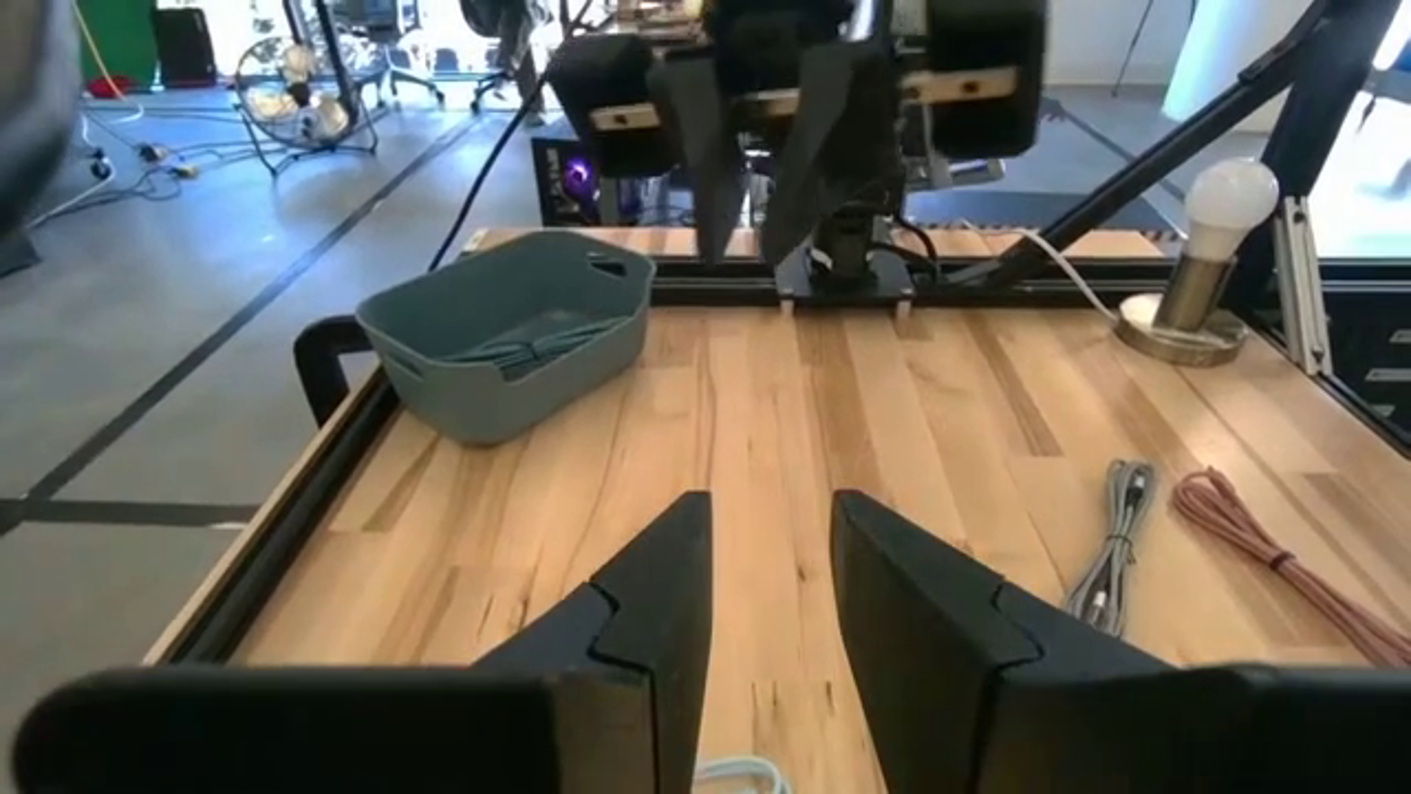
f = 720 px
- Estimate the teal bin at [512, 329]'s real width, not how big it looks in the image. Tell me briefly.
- About 21.4 cm, judging by the image.
